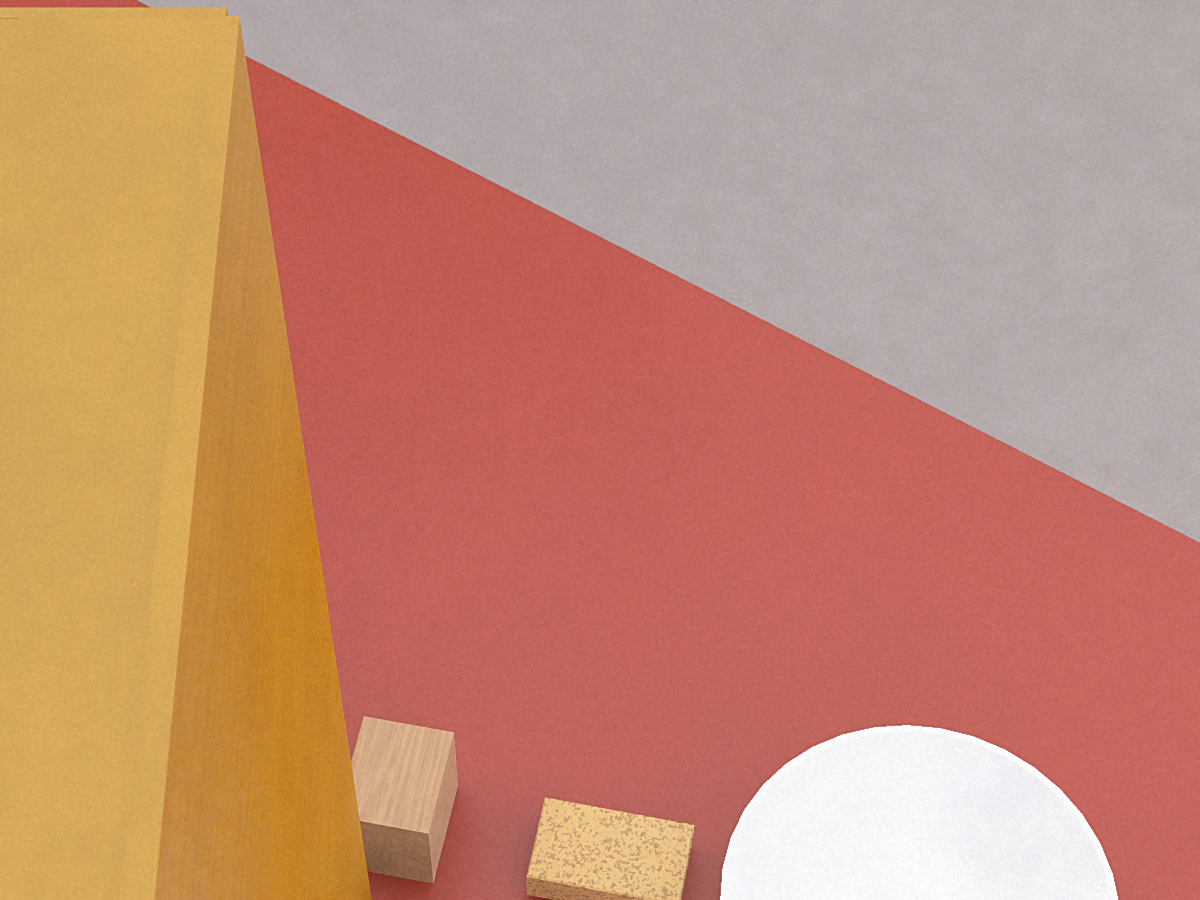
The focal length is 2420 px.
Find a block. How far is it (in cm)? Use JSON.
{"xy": [404, 796], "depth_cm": 105.7}
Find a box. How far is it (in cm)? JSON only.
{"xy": [607, 855], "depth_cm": 107.6}
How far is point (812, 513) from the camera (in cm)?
120.5
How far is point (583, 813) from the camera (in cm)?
108.7
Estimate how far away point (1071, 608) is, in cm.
117.6
